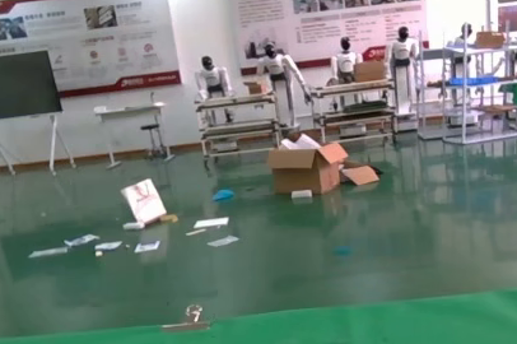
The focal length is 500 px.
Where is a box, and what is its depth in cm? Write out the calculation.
Pixel: (298, 168)
Endpoints: (273, 174), (337, 167)
Span in pixels = √((337 − 273)² + (174 − 167)²) = 64 px
True span ≈ 58.2 cm
Distance from the camera = focal length × true span / span in pixels = 500 × 58.2 / 64 = 454.7 cm
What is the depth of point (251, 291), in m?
2.821
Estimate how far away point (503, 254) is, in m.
3.010
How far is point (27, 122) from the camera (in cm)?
699.4
